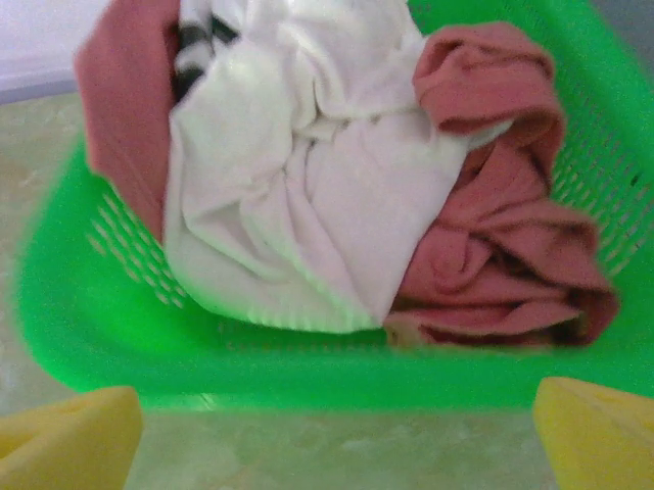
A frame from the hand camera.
distance from camera to point (295, 107)? Answer in cm. Reply in plain English. Answer: Point (295, 107) sits about 23.1 centimetres away.
distance from camera to the white t-shirt at (307, 204)? Answer in cm. Reply in plain English. Answer: The white t-shirt at (307, 204) sits about 21.7 centimetres away.
distance from camera to the dusty-pink t-shirts at (491, 235)? Answer in cm. Reply in plain English. Answer: The dusty-pink t-shirts at (491, 235) sits about 19.4 centimetres away.
